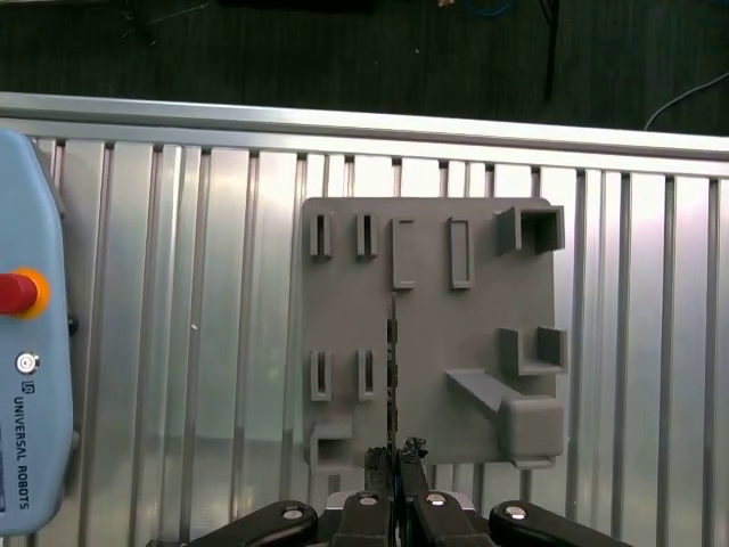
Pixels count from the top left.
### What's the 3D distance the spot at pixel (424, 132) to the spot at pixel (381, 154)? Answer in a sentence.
The Euclidean distance from the spot at pixel (424, 132) to the spot at pixel (381, 154) measures 0.041 meters.

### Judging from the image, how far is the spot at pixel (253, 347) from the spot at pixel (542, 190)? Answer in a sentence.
The real-world distance between the spot at pixel (253, 347) and the spot at pixel (542, 190) is approximately 0.275 meters.

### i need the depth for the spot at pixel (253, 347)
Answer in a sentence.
The distance from the camera to the spot at pixel (253, 347) comes out to 0.367 meters.

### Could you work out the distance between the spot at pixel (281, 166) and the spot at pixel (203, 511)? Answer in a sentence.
As the crow flies, the spot at pixel (281, 166) to the spot at pixel (203, 511) is 0.287 meters.

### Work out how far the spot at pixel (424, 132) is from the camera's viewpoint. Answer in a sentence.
The spot at pixel (424, 132) lies at roughly 0.378 meters from the camera.

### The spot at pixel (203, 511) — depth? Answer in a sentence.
From where the picture was taken, the spot at pixel (203, 511) is about 0.362 meters away.

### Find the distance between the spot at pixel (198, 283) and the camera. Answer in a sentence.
The camera sees the spot at pixel (198, 283) at a depth of 0.367 meters.

